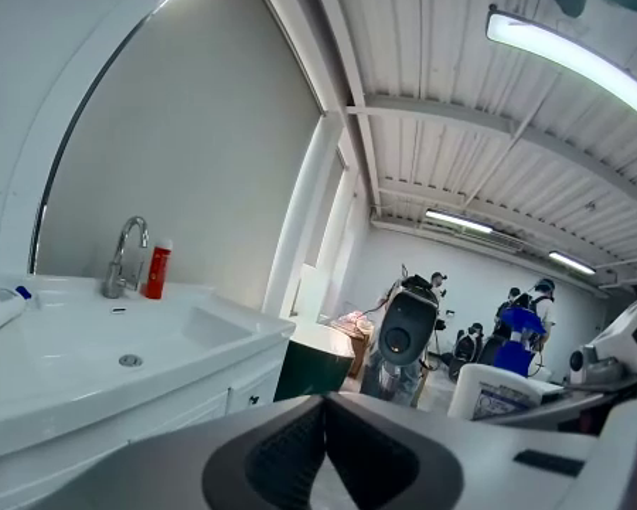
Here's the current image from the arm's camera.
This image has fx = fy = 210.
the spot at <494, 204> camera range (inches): 112.6
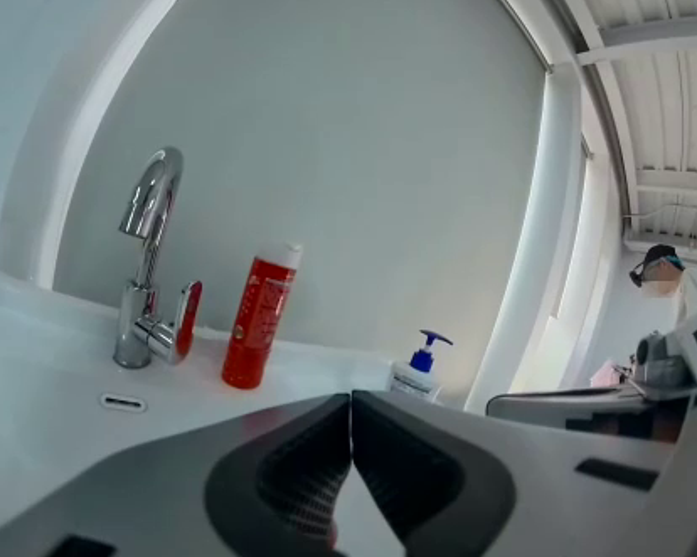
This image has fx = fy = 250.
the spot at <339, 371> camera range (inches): 19.1
